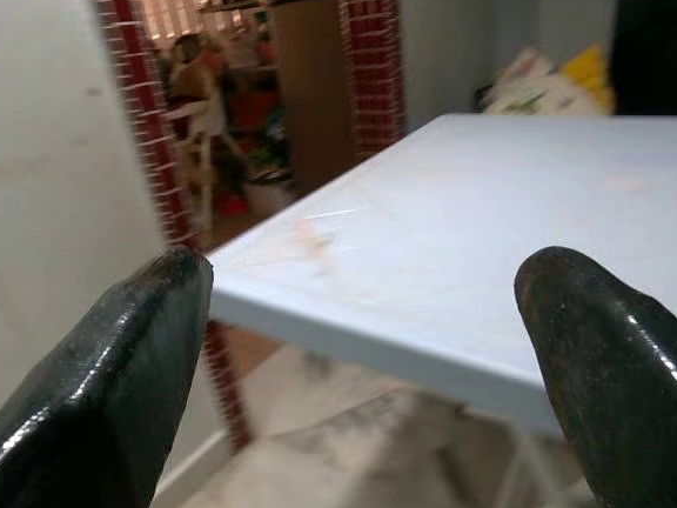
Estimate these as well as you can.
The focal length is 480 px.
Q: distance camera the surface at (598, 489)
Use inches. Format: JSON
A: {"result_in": 3.0}
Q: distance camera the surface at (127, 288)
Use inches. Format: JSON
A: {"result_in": 3.0}
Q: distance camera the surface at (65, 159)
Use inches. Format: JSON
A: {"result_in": 31.0}
